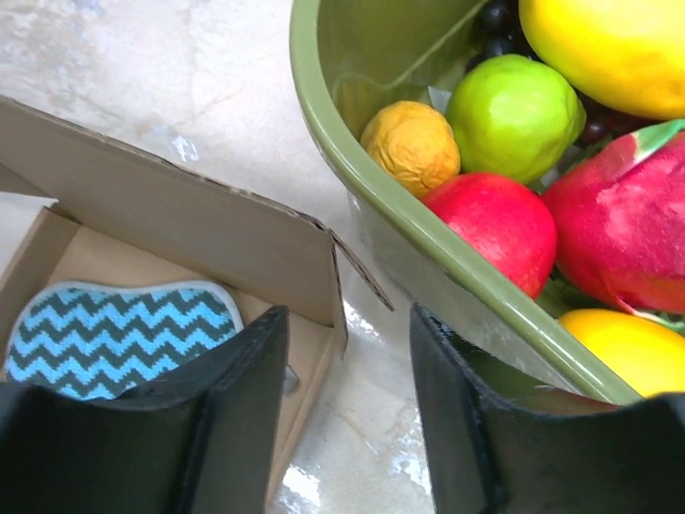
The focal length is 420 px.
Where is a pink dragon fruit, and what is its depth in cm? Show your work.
Position in the image: (617, 208)
Edge pixels: (613, 141), (613, 305)
Span in pixels = 305 - 141 = 164 px
Physical span ≈ 8.1 cm
Depth = focal length · physical span / span in pixels = 420 · 8.1 / 164 = 20.7 cm
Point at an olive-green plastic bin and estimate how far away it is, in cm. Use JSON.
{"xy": [362, 54], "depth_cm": 18.9}
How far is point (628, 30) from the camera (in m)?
0.20
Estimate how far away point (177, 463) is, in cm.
5.7
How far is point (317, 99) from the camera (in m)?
0.12
